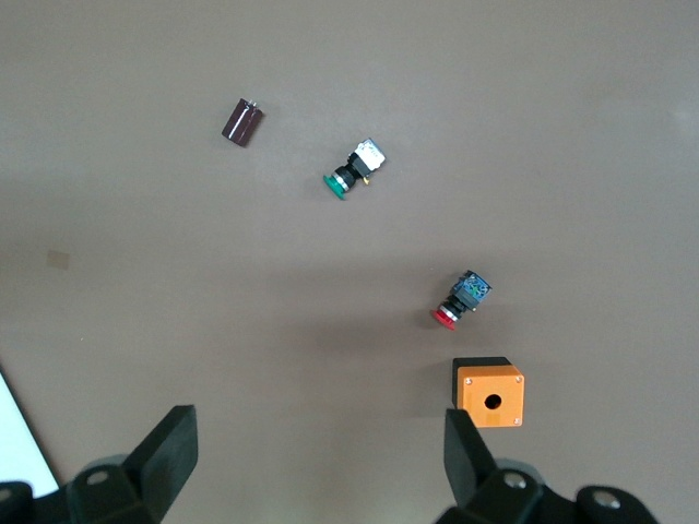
(1) Distance from camera to the point at (334,355): does it exceed 40 centimeters? (Y/N)
Solution: Y.
(2) What's the camera's distance to the point at (619,227), in cm? Use a full sentence.
Solution: The range from the camera to the point at (619,227) is 55.8 centimeters.
(3) what depth is the point at (363,432) at
Report lengths in cm. Use a full sentence.
Solution: The z-distance from the camera to the point at (363,432) is 61.3 centimeters.
